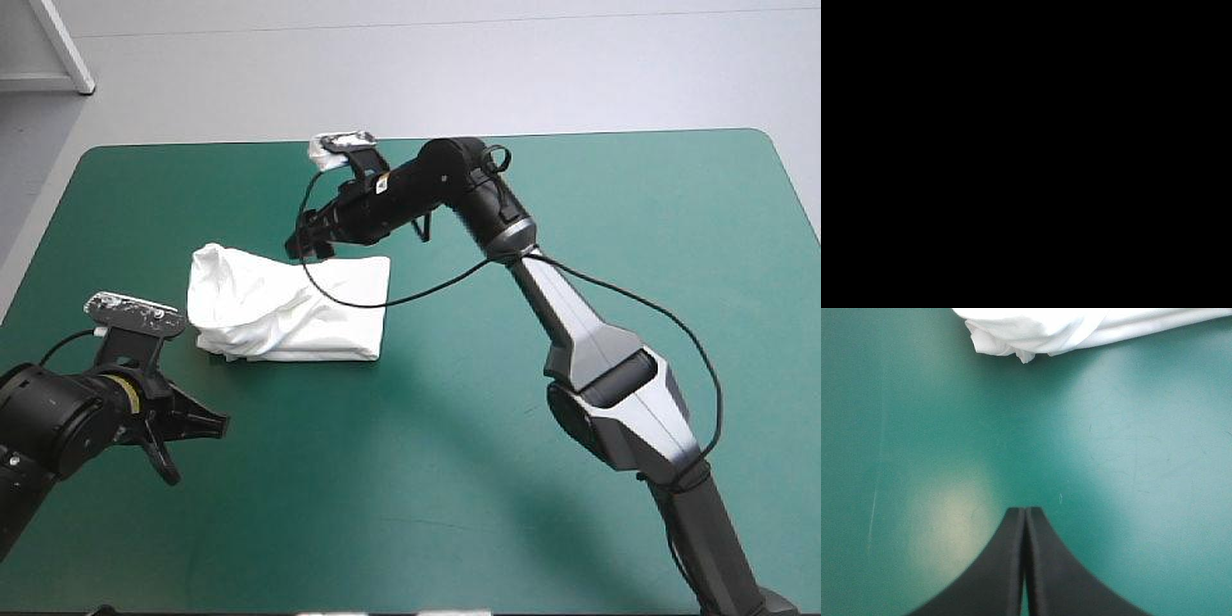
Along the viewing direction, how far away is point (1106,343)? Answer: 29.5 cm
I want to know how far point (931,504) is from the camera. Answer: 30.6 cm
What distance is point (1014,377) from the camera at? Answer: 30.7 cm
